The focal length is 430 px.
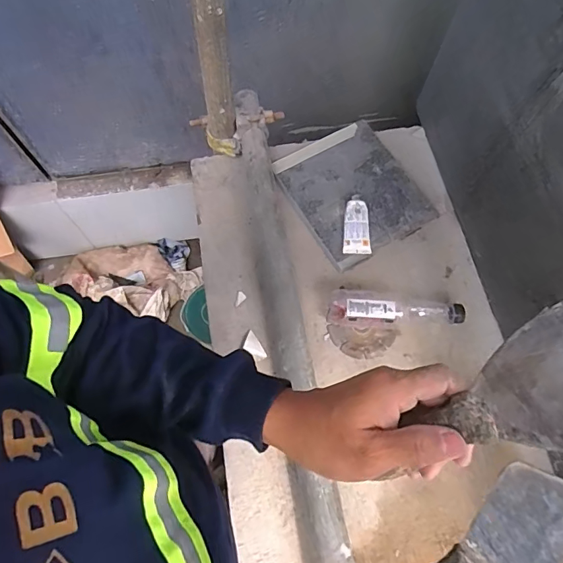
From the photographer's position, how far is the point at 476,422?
0.963 feet

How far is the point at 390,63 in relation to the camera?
1000mm

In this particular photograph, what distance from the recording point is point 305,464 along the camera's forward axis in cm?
31.6

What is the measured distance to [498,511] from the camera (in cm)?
25.5

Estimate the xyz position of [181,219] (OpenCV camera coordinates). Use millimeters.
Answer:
(-341, -215, 1423)

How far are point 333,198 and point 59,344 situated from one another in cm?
55.0

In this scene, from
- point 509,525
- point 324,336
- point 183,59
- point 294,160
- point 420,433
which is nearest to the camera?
point 509,525

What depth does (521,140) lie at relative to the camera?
567 millimetres

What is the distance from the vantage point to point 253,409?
33.3cm

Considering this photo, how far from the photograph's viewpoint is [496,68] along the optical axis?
58.1 centimetres

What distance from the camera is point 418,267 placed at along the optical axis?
74.9cm

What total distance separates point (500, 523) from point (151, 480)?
0.21m

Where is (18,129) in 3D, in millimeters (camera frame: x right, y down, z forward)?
(-661, -382, 1009)

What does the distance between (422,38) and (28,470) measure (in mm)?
1058

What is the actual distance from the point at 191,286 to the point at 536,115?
3.896ft

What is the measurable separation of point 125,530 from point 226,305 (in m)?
0.48

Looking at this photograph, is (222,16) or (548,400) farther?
(222,16)

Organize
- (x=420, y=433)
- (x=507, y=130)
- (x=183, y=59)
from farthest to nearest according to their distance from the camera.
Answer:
1. (x=183, y=59)
2. (x=507, y=130)
3. (x=420, y=433)

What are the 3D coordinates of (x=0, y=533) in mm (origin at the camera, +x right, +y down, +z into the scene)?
(-118, 104, 189)

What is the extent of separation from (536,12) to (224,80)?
417 millimetres

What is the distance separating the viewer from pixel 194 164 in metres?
0.80

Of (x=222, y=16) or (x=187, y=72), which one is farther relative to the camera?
(x=187, y=72)

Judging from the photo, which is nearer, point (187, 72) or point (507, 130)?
point (507, 130)
